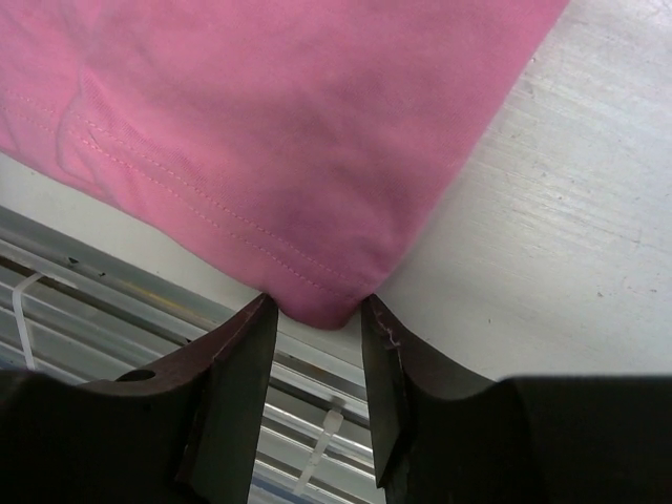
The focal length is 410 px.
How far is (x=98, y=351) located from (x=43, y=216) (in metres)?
0.076

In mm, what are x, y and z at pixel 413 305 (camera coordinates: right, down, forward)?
(27, 16, 145)

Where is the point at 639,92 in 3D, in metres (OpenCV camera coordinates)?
(0.074, -0.040, 0.099)

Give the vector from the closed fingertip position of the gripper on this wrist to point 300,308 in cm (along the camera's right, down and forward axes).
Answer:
(-0.7, 0.2, 0.1)

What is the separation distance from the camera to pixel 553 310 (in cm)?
13.2

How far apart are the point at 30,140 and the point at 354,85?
11.5cm

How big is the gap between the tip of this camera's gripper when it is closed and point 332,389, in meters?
0.051

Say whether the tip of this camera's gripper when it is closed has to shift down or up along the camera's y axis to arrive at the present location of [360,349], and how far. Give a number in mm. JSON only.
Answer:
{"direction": "down", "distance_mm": 19}

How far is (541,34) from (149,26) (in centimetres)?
10.2

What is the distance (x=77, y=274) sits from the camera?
0.610ft

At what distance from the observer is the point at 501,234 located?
125 millimetres

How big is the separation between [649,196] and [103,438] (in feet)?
0.435

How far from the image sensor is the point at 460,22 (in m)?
0.101

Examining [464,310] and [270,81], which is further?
[464,310]

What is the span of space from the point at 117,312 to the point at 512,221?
0.573 ft

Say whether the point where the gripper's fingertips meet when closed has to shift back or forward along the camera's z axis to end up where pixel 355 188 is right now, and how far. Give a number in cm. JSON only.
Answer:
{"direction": "back", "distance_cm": 2.5}

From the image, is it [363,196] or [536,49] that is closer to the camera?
[536,49]

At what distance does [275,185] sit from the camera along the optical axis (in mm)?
129

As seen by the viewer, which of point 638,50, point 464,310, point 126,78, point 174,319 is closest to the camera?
point 638,50

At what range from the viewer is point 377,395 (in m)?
0.106

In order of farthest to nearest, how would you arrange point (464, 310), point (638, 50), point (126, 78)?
point (464, 310) → point (126, 78) → point (638, 50)

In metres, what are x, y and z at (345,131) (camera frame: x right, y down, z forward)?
(0.003, -0.036, 0.116)

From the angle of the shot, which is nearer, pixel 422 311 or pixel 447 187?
pixel 447 187

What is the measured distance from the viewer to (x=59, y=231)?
6.74 inches

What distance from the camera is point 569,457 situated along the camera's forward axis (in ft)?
0.101

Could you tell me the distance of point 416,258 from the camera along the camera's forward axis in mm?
136

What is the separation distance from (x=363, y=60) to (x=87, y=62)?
3.28 inches
